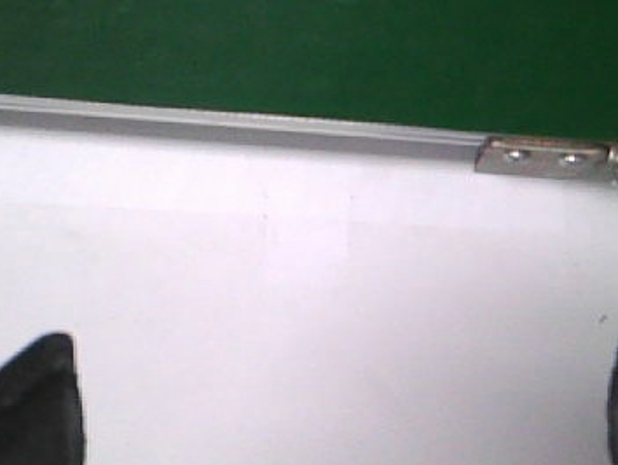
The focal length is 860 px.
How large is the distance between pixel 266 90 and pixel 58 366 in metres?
0.145

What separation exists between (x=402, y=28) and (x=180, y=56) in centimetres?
6.4

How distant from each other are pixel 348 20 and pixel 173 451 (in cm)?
16.3

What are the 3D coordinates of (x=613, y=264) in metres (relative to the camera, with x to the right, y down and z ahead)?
(0.106, 0.011, 0.298)

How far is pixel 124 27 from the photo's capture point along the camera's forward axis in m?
0.248

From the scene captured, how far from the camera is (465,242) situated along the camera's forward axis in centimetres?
30.3

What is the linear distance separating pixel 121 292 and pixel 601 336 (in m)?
0.169

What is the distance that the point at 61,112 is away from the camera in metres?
0.260

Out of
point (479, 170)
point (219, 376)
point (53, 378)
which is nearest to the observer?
point (53, 378)

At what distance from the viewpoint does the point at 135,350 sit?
1.024 ft

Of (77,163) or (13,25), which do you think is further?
(77,163)

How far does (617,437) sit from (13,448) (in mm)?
72

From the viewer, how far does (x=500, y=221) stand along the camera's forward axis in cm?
30.2

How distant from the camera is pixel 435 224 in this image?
0.304 meters

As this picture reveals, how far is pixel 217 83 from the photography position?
0.245 m

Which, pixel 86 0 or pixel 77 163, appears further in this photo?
pixel 77 163

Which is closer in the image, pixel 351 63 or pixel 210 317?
pixel 351 63

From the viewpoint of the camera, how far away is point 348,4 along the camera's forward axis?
24.2 centimetres

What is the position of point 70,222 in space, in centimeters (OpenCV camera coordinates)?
(-8.6, -0.4, 31.6)

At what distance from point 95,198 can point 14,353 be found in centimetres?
6.1

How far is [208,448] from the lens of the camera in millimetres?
309

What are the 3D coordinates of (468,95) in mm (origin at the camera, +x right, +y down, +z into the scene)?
(45, -39, 238)

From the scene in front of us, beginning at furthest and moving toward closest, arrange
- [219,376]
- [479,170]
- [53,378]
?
[219,376]
[479,170]
[53,378]
